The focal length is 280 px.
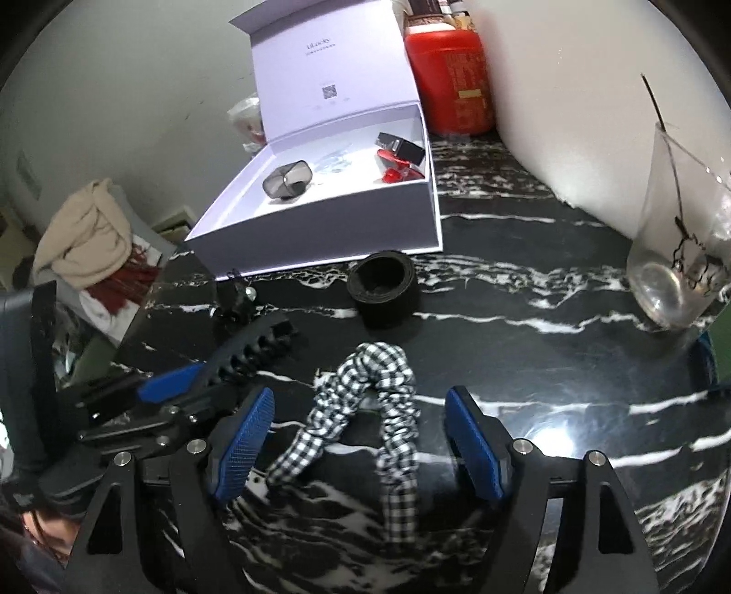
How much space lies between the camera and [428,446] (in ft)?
0.409

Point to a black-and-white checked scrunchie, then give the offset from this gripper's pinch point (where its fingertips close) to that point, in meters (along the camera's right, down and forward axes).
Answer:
[393,411], offset (0.015, 0.011, -0.002)

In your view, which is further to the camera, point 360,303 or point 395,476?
point 360,303

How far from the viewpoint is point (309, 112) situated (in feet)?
1.021

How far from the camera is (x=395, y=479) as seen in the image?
4.55 inches

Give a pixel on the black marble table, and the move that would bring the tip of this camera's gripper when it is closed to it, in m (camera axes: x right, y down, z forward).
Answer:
(526,293), offset (0.103, -0.048, 0.026)

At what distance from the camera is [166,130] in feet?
1.821

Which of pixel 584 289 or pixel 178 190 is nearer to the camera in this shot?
pixel 584 289

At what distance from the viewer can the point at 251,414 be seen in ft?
0.310

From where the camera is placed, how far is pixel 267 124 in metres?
0.332

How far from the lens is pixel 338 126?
0.317 m

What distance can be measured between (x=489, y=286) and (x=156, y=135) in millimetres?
976

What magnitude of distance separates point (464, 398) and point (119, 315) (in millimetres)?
962

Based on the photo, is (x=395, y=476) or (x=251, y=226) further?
(x=251, y=226)

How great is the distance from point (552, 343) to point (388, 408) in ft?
0.326

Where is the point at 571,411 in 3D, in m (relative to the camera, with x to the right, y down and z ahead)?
(0.108, 0.051, 0.107)

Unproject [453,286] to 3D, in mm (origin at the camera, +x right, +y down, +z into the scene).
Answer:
(61, -17, 176)

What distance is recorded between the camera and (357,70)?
26.7cm

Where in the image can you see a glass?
(681,256)
